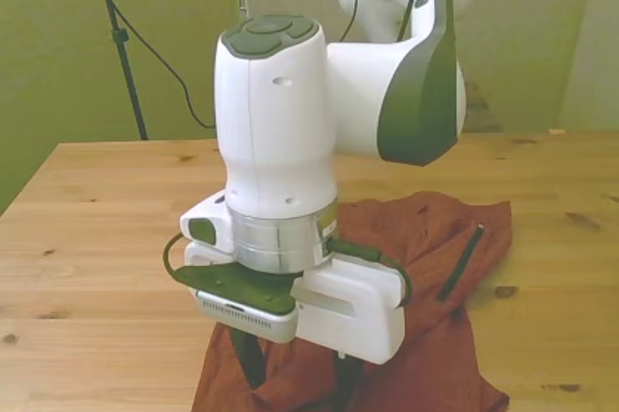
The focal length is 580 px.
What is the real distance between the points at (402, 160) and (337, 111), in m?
0.07
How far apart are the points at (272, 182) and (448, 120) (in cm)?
14.5
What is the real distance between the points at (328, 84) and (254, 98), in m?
0.06
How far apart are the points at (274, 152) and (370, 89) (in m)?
0.10
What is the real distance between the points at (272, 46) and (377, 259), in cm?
17.0
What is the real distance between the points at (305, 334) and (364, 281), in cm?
8.6
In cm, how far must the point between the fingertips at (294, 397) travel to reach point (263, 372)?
4.1
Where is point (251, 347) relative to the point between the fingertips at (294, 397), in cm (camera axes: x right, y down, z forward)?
-4.0, -4.9, -0.7
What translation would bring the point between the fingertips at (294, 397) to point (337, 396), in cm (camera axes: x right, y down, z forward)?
3.9, -2.0, -4.9
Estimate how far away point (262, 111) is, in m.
0.39
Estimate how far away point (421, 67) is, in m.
0.44
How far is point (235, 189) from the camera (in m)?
0.43
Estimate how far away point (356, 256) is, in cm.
43.8
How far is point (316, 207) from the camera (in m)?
0.43
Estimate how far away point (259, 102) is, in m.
0.38
